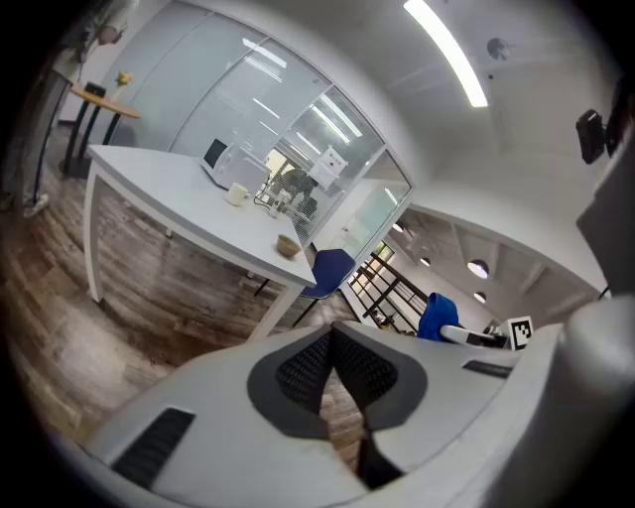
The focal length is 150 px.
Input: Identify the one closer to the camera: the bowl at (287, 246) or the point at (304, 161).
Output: bowl at (287, 246)
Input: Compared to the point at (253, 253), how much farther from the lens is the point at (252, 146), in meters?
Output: 0.89
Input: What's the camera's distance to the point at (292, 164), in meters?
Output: 1.59
